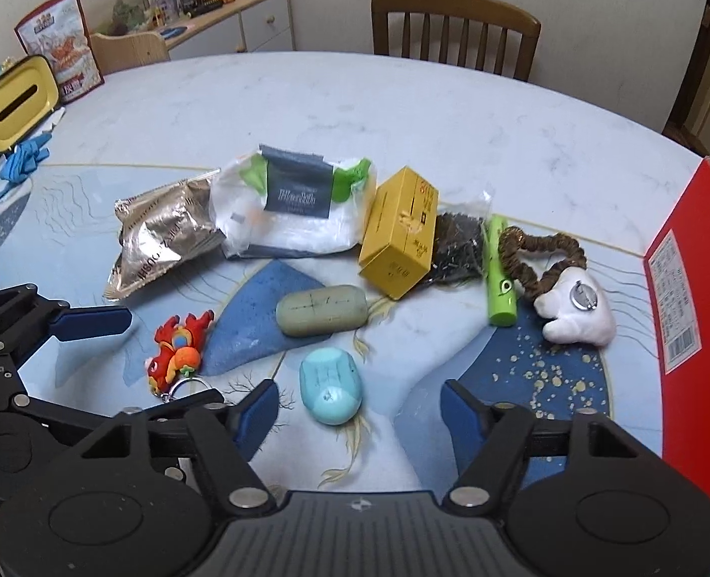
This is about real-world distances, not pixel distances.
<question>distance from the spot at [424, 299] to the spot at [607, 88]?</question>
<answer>I'd say 117.3cm.</answer>
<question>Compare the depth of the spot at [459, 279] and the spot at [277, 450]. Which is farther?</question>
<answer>Farther: the spot at [459, 279]</answer>
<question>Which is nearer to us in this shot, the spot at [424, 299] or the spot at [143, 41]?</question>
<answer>Pretty sure it's the spot at [424, 299].</answer>
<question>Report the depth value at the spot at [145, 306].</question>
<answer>23.2cm or so.</answer>
